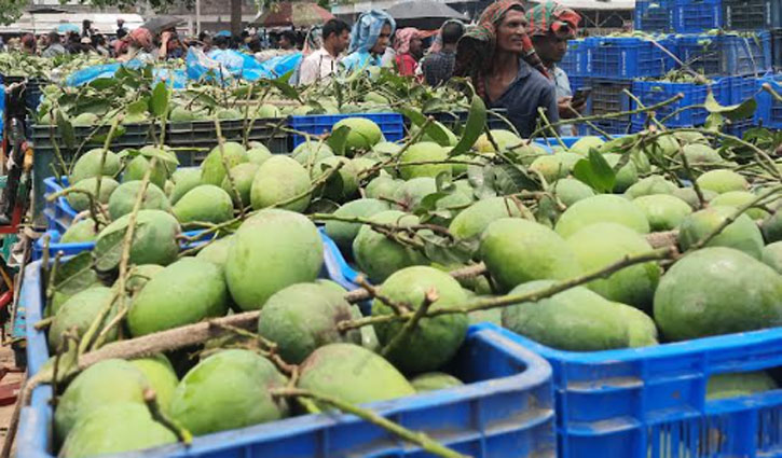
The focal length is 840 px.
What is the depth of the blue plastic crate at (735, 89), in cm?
739.8
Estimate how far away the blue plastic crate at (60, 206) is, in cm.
266.8
